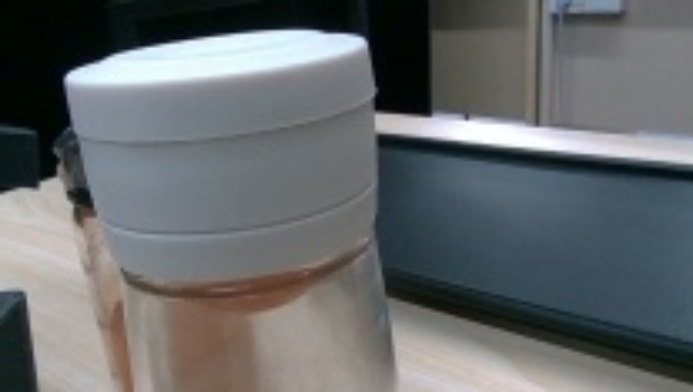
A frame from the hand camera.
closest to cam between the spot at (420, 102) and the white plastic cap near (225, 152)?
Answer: It looks like the white plastic cap near (225, 152) is nearer.
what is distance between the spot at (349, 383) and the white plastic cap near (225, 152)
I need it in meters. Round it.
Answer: 0.06 meters or so.
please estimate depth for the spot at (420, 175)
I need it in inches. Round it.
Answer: 21 inches, roughly.
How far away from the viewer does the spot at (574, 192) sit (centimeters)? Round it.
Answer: It's roughly 47 centimeters from the lens.
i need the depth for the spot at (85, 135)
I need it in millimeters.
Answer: It's roughly 132 millimeters from the lens.
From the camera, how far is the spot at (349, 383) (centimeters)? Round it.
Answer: The depth is 15 centimeters.
